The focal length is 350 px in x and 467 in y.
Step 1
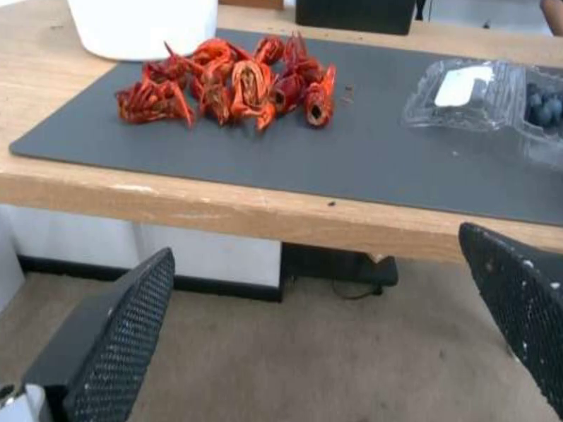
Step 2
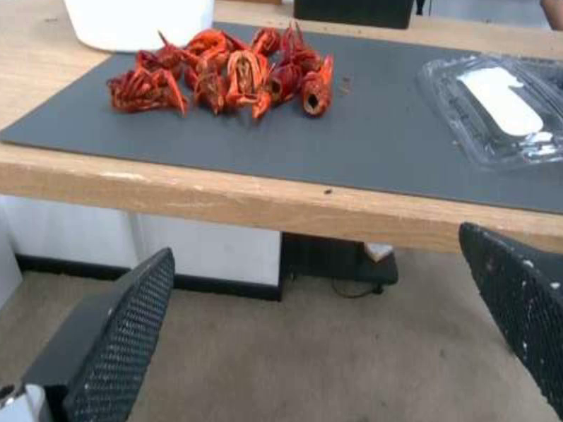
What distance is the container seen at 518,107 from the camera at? I'd say 326 mm.
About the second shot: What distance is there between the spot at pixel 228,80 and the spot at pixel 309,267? Roughly 987 mm.
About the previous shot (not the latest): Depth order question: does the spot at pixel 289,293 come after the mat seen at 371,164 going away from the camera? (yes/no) Yes
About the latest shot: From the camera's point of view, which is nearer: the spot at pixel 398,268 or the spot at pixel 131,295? The closer one is the spot at pixel 131,295.
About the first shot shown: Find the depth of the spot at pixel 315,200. Roughly 264 mm.
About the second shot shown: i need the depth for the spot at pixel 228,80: Roughly 361 mm from the viewpoint.
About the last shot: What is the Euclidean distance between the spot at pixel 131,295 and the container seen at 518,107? 367 mm
